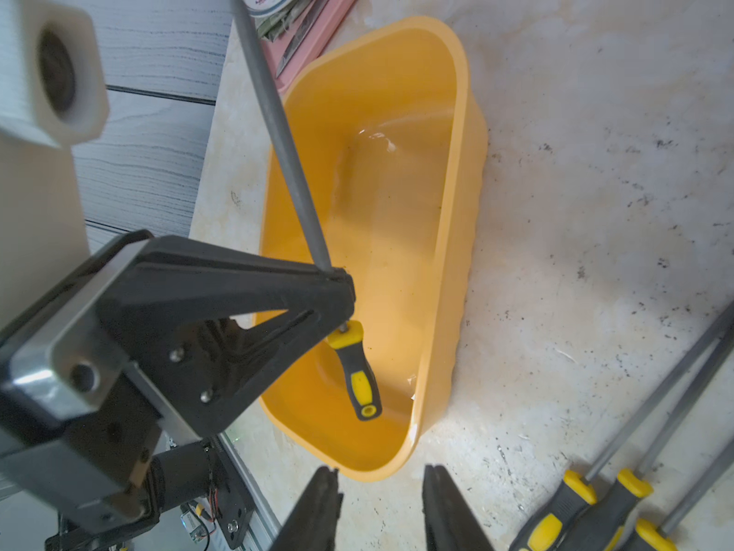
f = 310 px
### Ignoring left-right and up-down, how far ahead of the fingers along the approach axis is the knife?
approximately 34.2 centimeters

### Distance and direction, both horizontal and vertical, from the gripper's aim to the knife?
left by 9.0 centimeters, up by 16.7 centimeters

